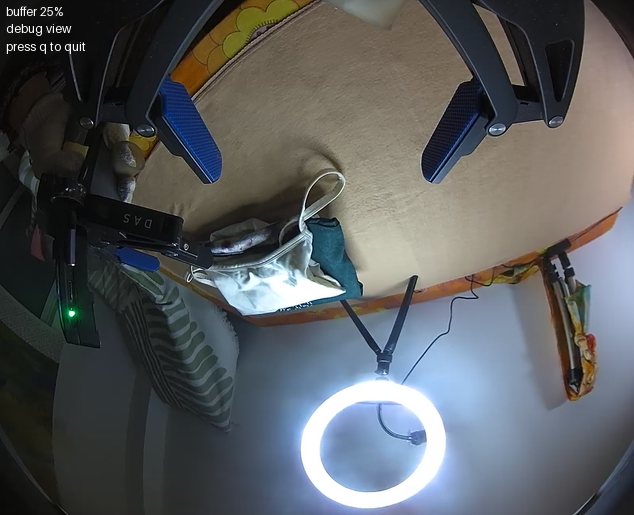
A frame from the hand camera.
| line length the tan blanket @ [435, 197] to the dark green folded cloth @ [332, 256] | 6.4 in |
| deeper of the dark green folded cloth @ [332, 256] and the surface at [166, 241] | the dark green folded cloth @ [332, 256] |
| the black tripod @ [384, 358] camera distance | 17.2 in |
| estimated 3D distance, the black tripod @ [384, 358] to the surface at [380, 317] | 6.8 in |
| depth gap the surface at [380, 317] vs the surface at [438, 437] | 12.4 in |
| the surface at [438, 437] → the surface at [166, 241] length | 18.3 in |
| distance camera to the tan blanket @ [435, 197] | 11.5 in |
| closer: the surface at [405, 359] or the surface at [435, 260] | the surface at [435, 260] |
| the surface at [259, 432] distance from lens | 22.5 in |
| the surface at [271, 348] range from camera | 28.9 in |
